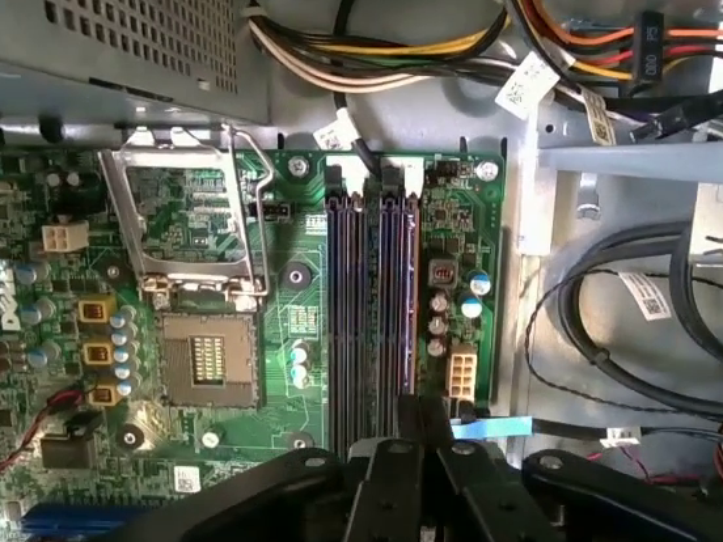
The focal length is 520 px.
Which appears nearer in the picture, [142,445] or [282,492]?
[282,492]

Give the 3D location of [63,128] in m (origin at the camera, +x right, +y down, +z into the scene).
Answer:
(-0.120, -0.057, 0.212)

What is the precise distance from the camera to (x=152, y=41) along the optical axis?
107 millimetres

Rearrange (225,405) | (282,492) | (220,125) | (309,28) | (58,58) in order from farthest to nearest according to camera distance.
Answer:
(225,405)
(309,28)
(220,125)
(282,492)
(58,58)

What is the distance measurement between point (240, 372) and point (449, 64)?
0.146 metres

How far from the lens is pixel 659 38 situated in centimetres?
16.0

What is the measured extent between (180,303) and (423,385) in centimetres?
10.5

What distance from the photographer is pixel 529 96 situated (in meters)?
0.166

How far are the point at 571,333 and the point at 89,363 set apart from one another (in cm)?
19.9

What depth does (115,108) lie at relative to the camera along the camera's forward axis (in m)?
0.130

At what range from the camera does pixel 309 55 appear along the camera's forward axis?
0.605 ft

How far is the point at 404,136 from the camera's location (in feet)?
0.665

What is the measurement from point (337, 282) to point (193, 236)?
0.060m

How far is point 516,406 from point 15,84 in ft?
0.685

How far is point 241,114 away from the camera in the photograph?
16.9 cm

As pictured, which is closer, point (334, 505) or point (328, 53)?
point (334, 505)

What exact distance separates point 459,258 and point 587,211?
5.2 centimetres

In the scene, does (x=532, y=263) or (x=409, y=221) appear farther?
(x=532, y=263)

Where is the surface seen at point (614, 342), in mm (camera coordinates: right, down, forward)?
(111, 31, 221)

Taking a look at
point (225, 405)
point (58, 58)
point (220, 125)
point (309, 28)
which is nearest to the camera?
point (58, 58)

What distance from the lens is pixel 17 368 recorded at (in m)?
0.225

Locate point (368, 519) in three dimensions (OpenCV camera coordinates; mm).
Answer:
(1, 41, 85)

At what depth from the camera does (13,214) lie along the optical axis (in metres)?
0.210
